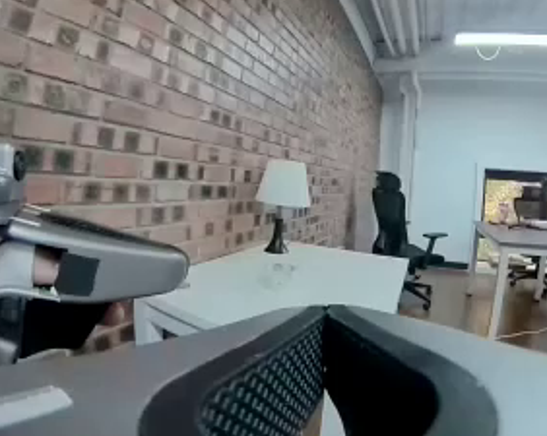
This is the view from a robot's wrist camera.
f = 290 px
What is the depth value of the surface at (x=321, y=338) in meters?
I'd estimate 0.104 meters.
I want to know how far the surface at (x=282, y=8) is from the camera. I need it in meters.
About 1.088 meters.
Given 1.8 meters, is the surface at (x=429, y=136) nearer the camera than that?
No.
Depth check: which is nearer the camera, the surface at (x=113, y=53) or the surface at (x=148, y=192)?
The surface at (x=113, y=53) is closest.
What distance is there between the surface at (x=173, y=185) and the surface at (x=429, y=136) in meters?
Best guess: 3.345 meters.
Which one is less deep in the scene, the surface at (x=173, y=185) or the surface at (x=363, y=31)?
I'd say the surface at (x=173, y=185).
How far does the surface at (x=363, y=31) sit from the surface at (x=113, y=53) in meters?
I'd say 2.500 meters.
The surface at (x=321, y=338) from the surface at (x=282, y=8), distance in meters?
Around 1.373 meters.
